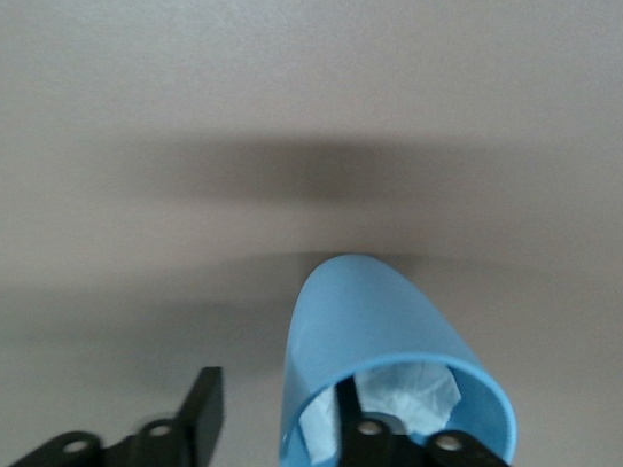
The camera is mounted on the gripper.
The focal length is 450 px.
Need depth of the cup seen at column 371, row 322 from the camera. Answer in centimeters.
15.5 centimeters.
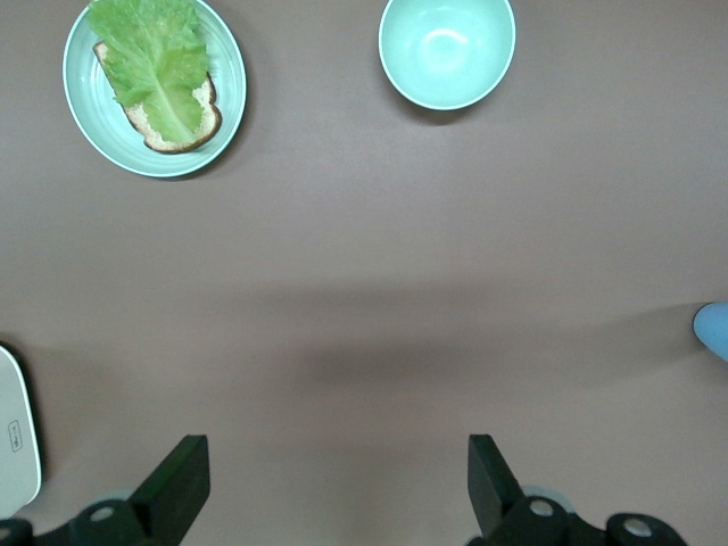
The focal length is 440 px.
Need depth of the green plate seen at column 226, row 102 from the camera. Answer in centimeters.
49.1 centimeters.
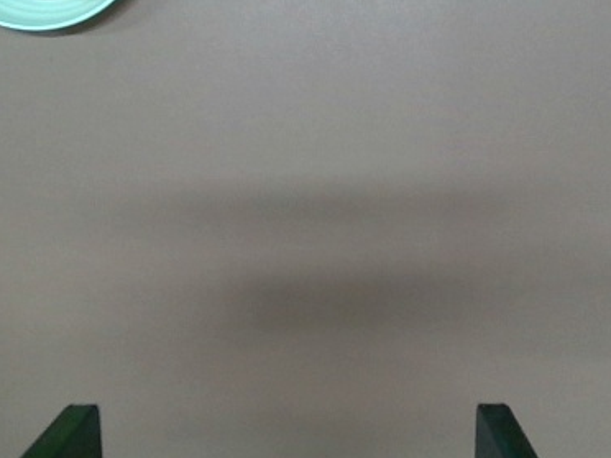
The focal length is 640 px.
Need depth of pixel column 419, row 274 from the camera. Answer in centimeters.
54.9 centimeters.
